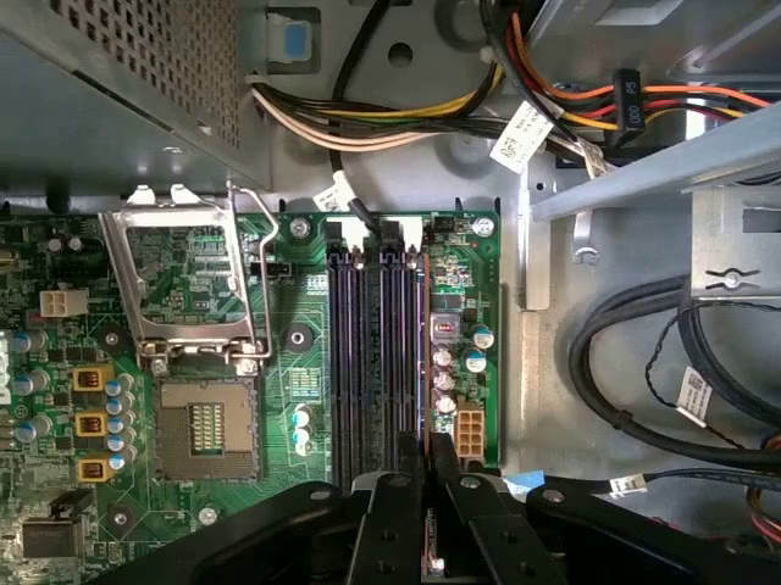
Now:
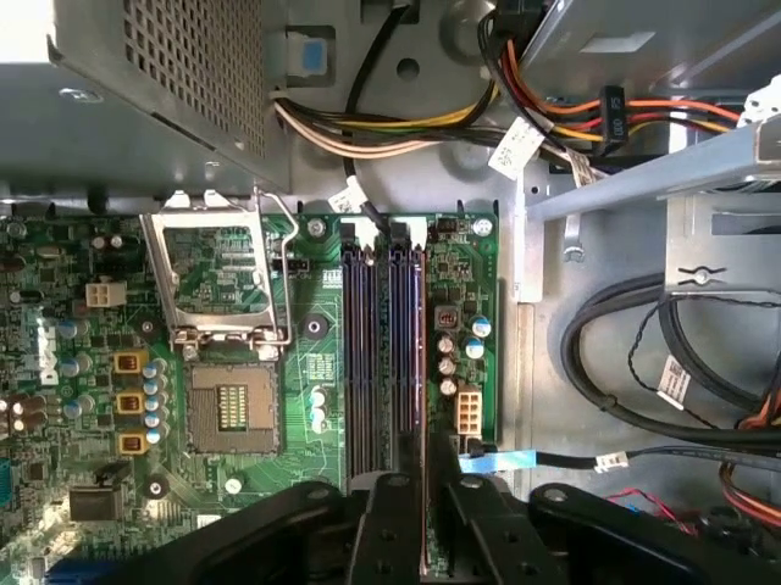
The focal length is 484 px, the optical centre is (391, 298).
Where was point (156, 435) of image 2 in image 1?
[121, 460]
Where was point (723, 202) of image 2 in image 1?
[754, 196]
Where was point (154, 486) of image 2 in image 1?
[119, 517]
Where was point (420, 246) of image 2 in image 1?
[414, 248]
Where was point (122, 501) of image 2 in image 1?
[83, 534]
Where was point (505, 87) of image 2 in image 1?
[511, 66]
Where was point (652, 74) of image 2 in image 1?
[669, 58]
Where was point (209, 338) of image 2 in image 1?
[180, 351]
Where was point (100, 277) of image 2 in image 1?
[58, 284]
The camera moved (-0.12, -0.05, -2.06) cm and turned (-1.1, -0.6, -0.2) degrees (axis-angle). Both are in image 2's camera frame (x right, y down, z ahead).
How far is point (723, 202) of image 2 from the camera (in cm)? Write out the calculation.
Match in image 1: (754, 196)
Lens distortion: small
Corrected for the turn = (754, 196) rotated by (1.1, 0.6, 0.2) degrees = (764, 187)
Disparity in x = 764 − 723 = 41 px
Pixels from centre = 764 − 391 = 373 px
Depth = (focal length × move right − pixels from centre × move ahead) ÷ disparity = (484 × (-0.12) − 373 × (-2.06)) ÷ 41 = (-58.08 − (-768.38)) ÷ 41 = 710.3 ÷ 41 = 17.3 cm
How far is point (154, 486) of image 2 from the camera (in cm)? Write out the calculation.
Match in image 1: (119, 517)
Lens distortion: small
Corrected for the turn = (119, 517) rotated by (1.1, 0.6, 0.2) degrees = (127, 504)
Disparity in x = 127 − 154 = -27 px
Pixels from centre = 127 − 391 = -264 px
Depth = (focal length × move right − pixels from centre × move ahead) ÷ disparity = (484 × (-0.12) − (-264) × (-2.06)) ÷ (-27) = (-58.08 − 543.84) ÷ (-27) = -601.92 ÷ (-27) = 22.3 cm
